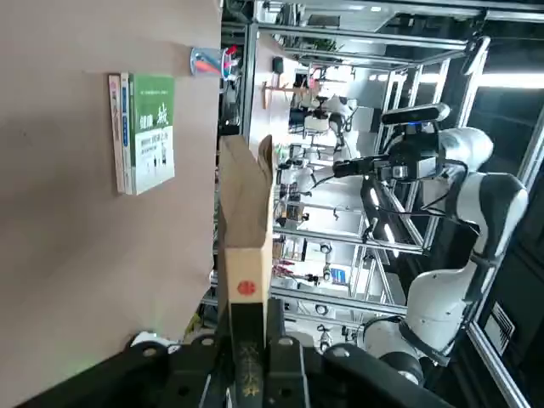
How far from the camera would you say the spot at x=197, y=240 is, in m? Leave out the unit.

1.248

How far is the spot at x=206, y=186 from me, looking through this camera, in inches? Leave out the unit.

49.7

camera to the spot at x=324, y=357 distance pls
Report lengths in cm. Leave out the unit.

10.5

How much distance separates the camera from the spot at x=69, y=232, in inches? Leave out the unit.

22.0

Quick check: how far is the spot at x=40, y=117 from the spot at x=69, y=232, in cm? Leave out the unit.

19.4

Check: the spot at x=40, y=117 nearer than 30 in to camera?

yes

